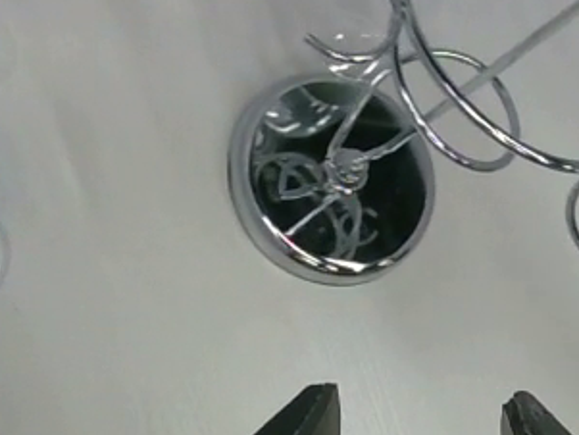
Input: Which one is deeper in the image, the point at (485, 187) or the point at (118, 268)?
Output: the point at (485, 187)
Input: Has the point at (366, 426) got more than 0.29 m of space between it and the camera? True or false?
Output: true
Input: If I drew a straight line from the point at (83, 203) to the point at (485, 187), how long would it be, in m?
Output: 0.288 m
Input: For this image, is the point at (201, 16) less than 0.68 m away from the camera? True or false?
Output: true
Input: If I'm looking through this camera, how far away is the point at (493, 430), in m?
Output: 0.520 m
Input: Report the depth value at the point at (83, 203). Measure in m.
Output: 0.481 m
Input: How far is the point at (201, 16) located from the point at (493, 430), in m?
Output: 0.352 m
